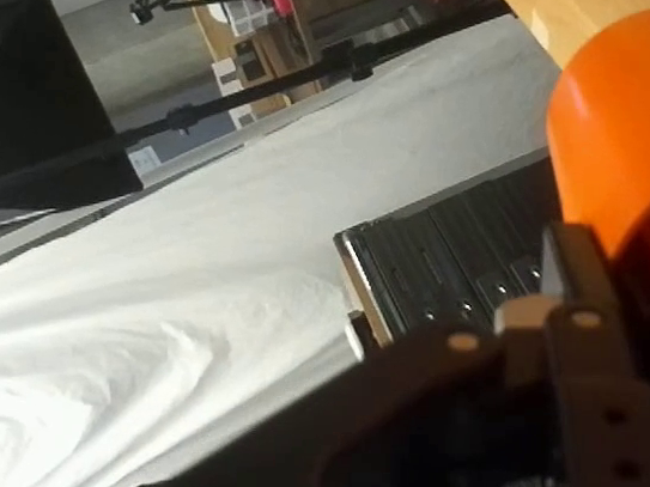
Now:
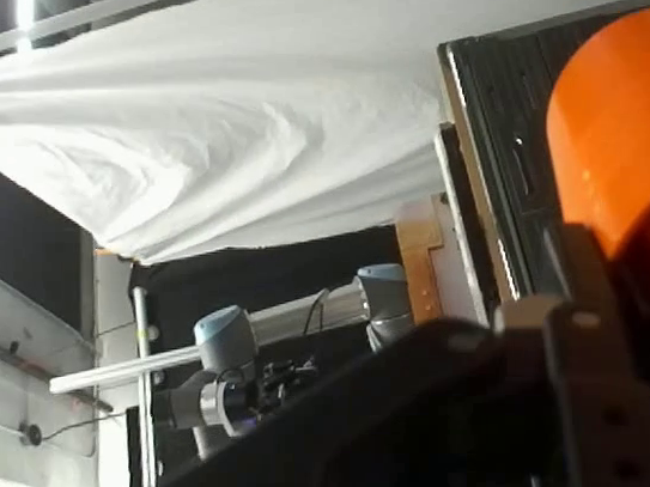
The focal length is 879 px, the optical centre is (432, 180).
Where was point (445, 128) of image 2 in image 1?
[355, 317]
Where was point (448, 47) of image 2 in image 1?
[344, 235]
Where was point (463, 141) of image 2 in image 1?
[375, 327]
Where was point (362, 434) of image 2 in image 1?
on the gripper
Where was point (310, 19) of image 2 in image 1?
[201, 230]
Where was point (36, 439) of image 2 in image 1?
out of view
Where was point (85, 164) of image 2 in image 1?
out of view
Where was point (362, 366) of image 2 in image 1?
on the gripper
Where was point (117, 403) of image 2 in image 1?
out of view
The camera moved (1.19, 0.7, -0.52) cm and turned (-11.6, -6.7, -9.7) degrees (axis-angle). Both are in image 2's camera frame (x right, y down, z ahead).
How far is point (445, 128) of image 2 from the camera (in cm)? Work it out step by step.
Same point in image 1: (355, 317)
Lens distortion: small
Corrected for the turn = (355, 317) rotated by (11.6, 6.7, 9.7) degrees = (451, 132)
Parallax in x = 451 - 445 = 6 px, too small to triangulate
Estimated depth ≈ 185.7 cm
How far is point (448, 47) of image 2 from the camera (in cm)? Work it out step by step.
Same point in image 1: (344, 235)
Lens distortion: small
Corrected for the turn = (344, 235) rotated by (11.6, 6.7, 9.7) degrees = (454, 50)
Parallax in x = 454 - 448 = 6 px, too small to triangulate
Estimated depth ≈ 187.3 cm
